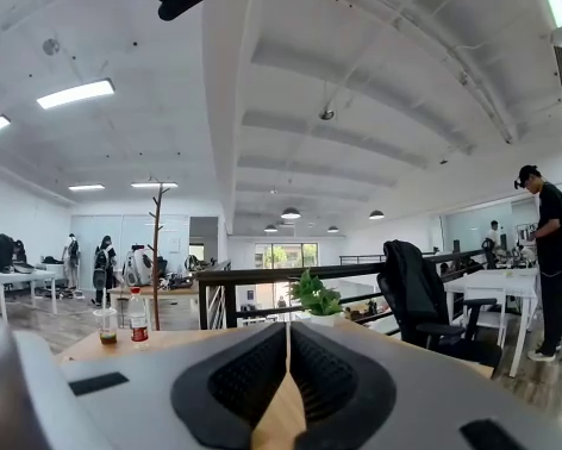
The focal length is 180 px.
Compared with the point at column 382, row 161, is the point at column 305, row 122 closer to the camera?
yes

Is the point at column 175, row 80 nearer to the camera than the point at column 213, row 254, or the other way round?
the point at column 175, row 80

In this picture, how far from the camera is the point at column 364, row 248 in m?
about 6.05 m

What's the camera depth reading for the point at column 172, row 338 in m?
about 0.59 m

